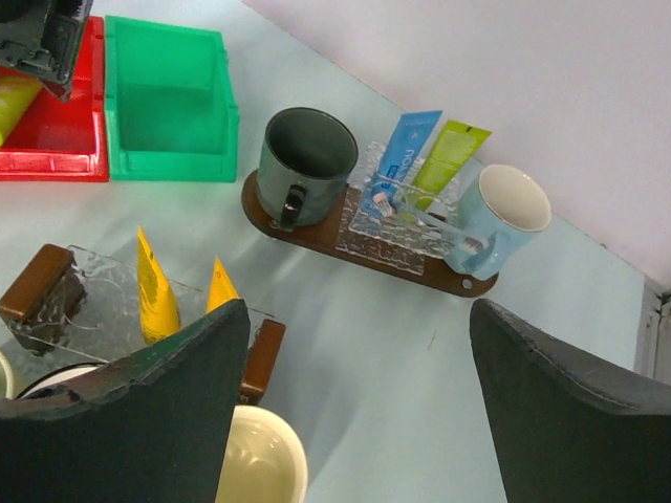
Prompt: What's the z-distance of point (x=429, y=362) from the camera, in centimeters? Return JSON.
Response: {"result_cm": 45.3}

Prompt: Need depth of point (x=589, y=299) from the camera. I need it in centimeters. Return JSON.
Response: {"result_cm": 56.0}

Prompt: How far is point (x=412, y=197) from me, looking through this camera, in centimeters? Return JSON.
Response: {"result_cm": 43.8}

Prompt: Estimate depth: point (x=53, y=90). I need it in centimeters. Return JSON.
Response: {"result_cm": 38.7}

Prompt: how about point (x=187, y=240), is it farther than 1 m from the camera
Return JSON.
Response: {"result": false}

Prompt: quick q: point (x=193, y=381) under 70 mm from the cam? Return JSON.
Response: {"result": false}

